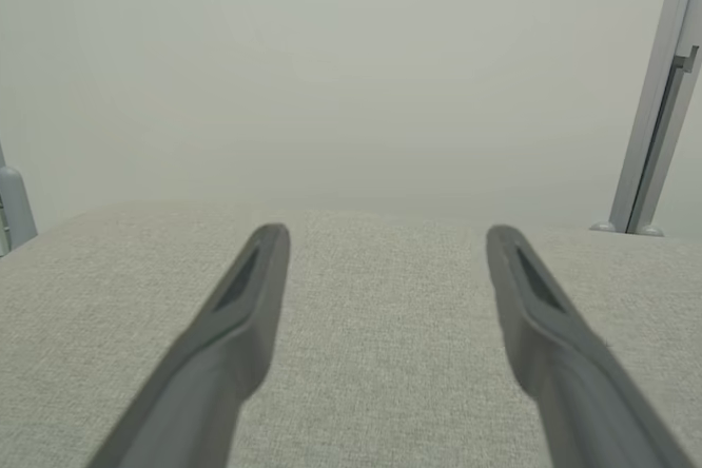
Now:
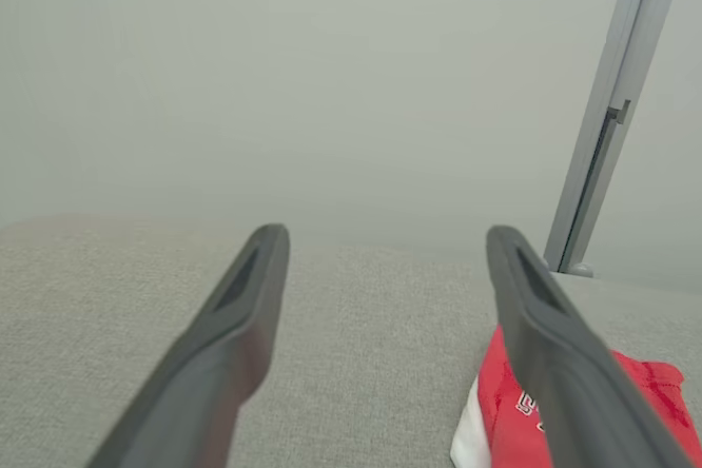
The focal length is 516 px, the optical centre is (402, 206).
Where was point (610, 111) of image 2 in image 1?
[676, 59]
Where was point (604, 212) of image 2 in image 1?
[672, 169]
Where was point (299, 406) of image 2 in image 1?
[373, 379]
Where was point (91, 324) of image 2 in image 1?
[158, 305]
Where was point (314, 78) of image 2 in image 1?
[358, 50]
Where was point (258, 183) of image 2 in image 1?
[310, 163]
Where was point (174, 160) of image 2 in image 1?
[226, 145]
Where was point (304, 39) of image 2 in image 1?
[345, 10]
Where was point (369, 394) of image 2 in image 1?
[444, 365]
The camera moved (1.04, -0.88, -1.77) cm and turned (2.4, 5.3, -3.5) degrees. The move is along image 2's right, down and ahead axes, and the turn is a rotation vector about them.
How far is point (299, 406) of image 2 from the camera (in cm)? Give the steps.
Match in image 1: (373, 379)
Lens distortion: small
Without the rotation = (373, 379) rotated by (-2.4, -5.3, 3.5) degrees = (312, 402)
Disparity in x = 312 - 299 = 13 px
Pixels from centre = 312 - 402 = -90 px
Depth = (focal length * move right - pixels from centre * move ahead) / disparity = (516 * 1.04 - (-90) * (-1.77)) / 13 = (536.64 - 159.3) / 13 = 377.34 / 13 = 29.0 cm
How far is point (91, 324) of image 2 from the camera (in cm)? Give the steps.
Match in image 1: (158, 305)
Lens distortion: small
Without the rotation = (158, 305) rotated by (-2.4, -5.3, 3.5) degrees = (88, 316)
Disparity in y = 316 - 324 = -8 px, too small to triangulate
Estimated depth: about 33.1 cm
